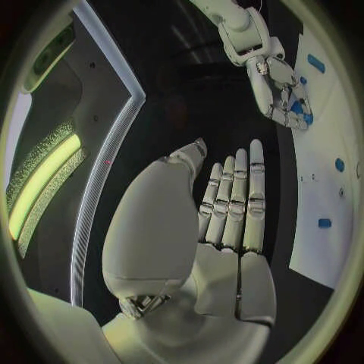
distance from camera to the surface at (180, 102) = 105 cm.
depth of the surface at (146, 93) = 144 cm.
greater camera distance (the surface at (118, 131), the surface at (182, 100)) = The surface at (118, 131).
